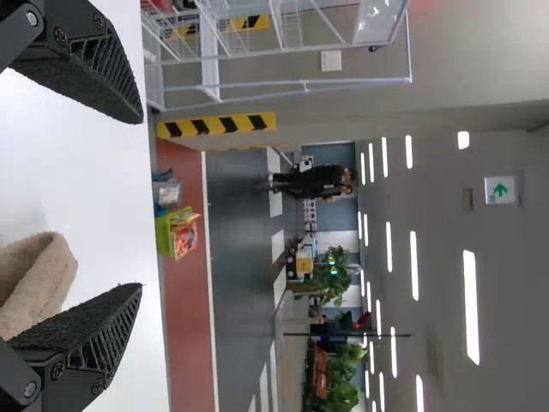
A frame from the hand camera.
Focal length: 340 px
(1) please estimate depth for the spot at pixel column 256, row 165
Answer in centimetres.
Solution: Roughly 559.7 cm from the viewpoint.
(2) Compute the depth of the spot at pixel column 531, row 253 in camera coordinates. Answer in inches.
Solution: Its depth is about 106.0 in.
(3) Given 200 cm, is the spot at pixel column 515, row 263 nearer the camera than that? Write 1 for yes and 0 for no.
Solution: 0
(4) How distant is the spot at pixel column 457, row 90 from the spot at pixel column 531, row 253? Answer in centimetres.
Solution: 165.6 cm or so.
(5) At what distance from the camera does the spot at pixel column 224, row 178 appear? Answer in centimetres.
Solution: I'd estimate 377.4 cm.
